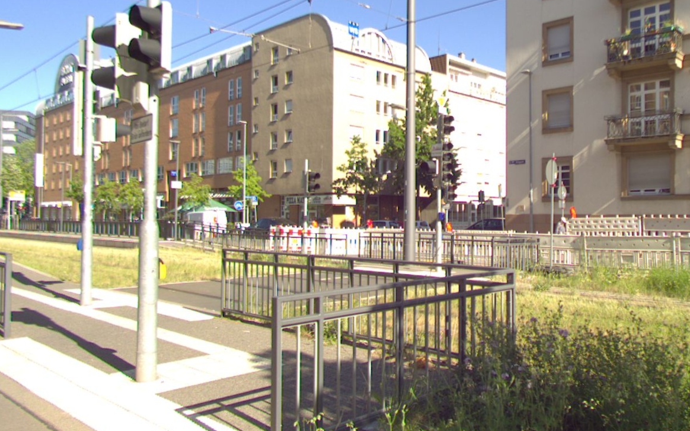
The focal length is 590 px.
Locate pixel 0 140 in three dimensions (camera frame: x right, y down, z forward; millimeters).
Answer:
(-29136, -6376, 54858)

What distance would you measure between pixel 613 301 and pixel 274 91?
52.5 m

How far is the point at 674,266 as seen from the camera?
477 inches

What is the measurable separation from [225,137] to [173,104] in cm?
1743

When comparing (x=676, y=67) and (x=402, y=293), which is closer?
(x=402, y=293)

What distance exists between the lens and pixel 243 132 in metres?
63.8

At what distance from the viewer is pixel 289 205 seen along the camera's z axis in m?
56.6

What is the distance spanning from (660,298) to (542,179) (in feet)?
57.8

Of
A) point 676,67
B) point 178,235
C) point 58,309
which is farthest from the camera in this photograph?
point 178,235

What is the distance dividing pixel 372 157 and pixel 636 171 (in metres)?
32.8

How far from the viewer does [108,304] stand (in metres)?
10.2

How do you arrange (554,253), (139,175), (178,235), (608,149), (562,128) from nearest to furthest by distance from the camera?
1. (554,253)
2. (608,149)
3. (562,128)
4. (178,235)
5. (139,175)

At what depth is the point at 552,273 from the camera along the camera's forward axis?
44.5 ft

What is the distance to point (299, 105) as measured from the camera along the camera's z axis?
55.4 metres

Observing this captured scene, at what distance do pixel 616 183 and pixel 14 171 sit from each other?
45330 mm

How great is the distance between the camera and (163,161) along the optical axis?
3069 inches

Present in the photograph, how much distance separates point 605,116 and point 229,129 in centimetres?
4814

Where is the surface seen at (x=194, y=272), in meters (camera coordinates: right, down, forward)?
(-3.77, 1.39, 15.80)

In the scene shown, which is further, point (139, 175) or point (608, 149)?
point (139, 175)

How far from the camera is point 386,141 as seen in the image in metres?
56.2

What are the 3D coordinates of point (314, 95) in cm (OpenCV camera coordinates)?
(-263, -1058, 5371)

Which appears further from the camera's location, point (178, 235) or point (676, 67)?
point (178, 235)

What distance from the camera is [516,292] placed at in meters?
11.4
